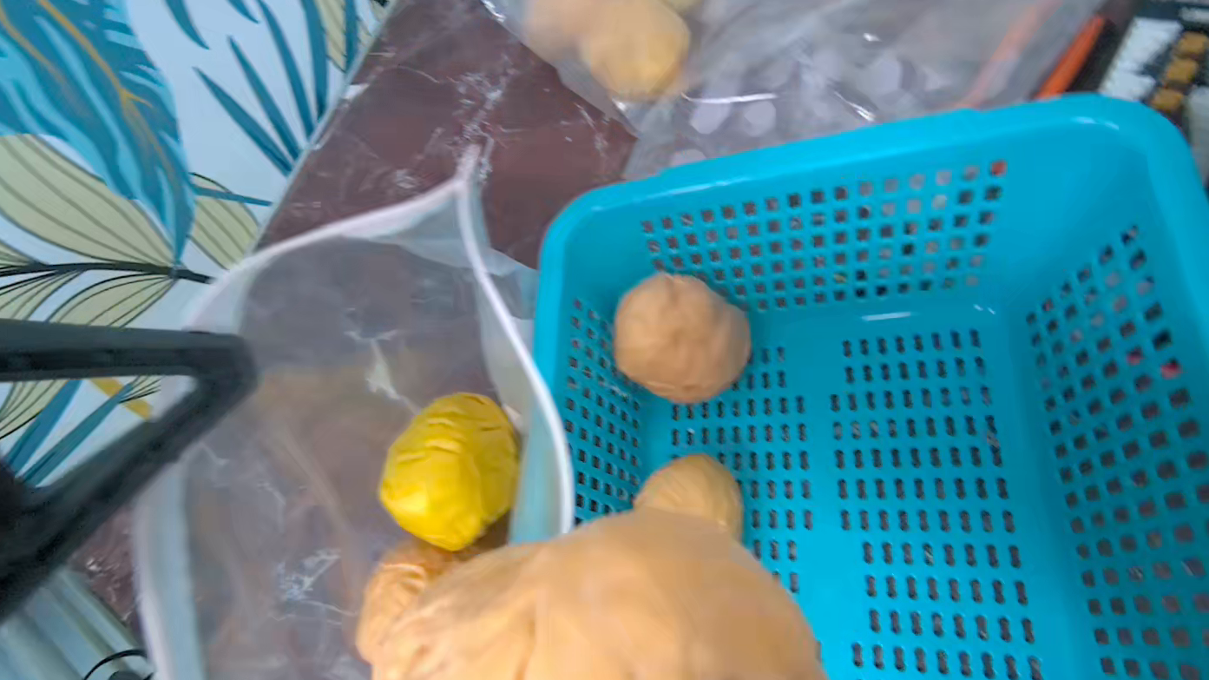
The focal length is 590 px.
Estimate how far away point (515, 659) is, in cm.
6.4
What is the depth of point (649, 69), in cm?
41.4
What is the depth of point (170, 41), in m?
0.545
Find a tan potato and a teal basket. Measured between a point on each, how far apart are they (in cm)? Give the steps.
Tan potato: pixel (680, 331), depth ≈ 30.3 cm
Teal basket: pixel (999, 432), depth ≈ 29.8 cm
Offset in the image plane ≈ 16.9 cm
Depth offset = 30.3 − 29.8 = 0.5 cm
Total distance = √(offset in the image plane² + depth offset²) = √(16.9² + 0.5²) = 16.9 cm
